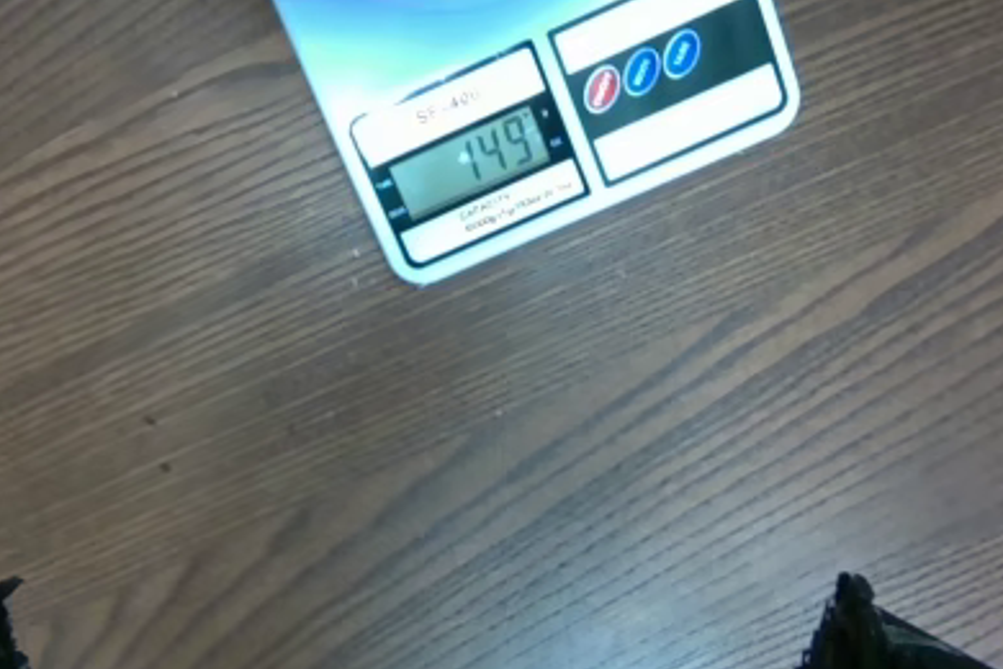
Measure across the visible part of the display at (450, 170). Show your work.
Real span ≈ 5.1 cm
Edges: (401, 192), (538, 133)
Span in the image = sqrt((538 - 401)^2 + (192 - 133)^2) = 149 px
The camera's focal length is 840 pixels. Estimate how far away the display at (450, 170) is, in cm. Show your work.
Distance = focal length * real span / span in the image = 840 * 5.1 / 149 = 28.8 cm
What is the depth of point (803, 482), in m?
0.316
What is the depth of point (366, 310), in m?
0.313
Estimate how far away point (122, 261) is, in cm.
31.4
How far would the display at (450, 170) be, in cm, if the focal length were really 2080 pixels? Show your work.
Distance = focal length * real span / span in the image = 2080 * 5.1 / 149 = 71.2 cm
